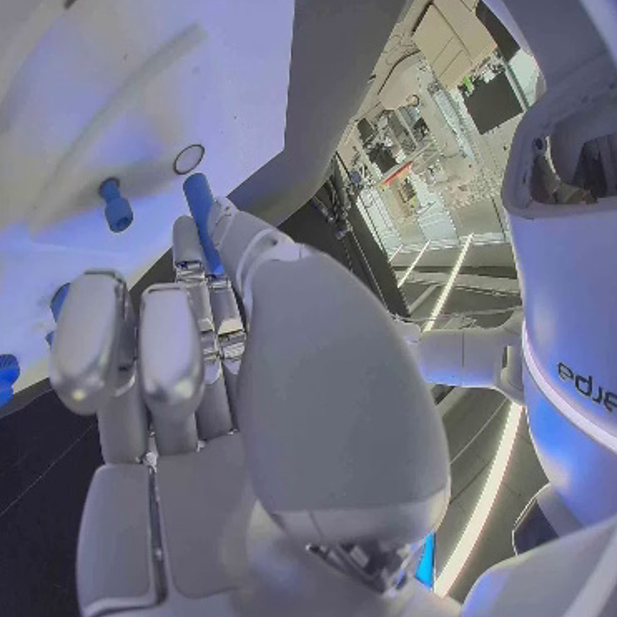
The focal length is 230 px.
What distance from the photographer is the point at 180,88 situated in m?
0.069

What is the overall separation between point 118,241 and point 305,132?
0.203 meters

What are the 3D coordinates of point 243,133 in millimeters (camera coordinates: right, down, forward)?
(-44, -102, 139)

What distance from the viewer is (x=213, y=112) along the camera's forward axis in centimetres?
9.9

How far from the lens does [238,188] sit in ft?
0.706

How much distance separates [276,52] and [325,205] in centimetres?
61.0

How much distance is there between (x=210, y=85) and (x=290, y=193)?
0.332m

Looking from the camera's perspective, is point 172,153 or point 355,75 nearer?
point 172,153

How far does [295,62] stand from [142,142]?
0.103 meters

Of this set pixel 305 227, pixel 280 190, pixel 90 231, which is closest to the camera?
pixel 90 231

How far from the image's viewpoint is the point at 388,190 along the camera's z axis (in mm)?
3045

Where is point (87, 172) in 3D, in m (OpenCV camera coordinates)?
(-0.094, -0.048, 0.059)

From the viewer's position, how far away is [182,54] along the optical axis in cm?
5.6

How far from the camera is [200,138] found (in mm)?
108

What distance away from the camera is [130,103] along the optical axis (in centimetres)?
5.5

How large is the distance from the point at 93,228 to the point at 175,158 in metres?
0.060

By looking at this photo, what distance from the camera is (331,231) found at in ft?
2.231

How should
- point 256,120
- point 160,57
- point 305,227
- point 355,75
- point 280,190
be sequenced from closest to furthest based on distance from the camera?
1. point 160,57
2. point 256,120
3. point 355,75
4. point 280,190
5. point 305,227

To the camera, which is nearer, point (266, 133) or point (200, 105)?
point (200, 105)

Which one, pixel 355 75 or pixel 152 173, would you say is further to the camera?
pixel 355 75

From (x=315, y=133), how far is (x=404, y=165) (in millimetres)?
3179

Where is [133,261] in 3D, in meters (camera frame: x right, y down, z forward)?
(-0.153, -0.032, 0.157)

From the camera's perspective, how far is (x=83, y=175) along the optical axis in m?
0.058
